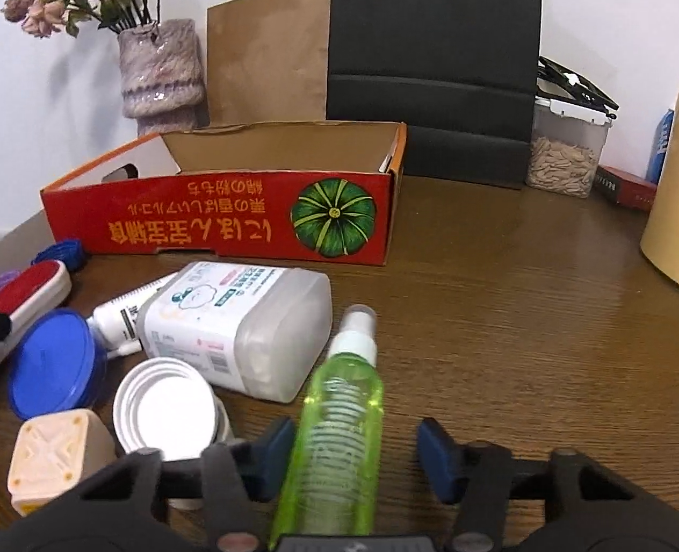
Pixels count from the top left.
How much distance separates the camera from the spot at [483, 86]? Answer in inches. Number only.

16.5

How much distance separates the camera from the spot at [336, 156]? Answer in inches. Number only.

18.5

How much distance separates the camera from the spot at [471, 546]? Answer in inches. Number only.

1.9

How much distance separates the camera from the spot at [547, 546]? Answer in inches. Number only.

1.8

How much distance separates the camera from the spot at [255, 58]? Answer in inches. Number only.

19.7

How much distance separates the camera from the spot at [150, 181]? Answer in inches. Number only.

10.8

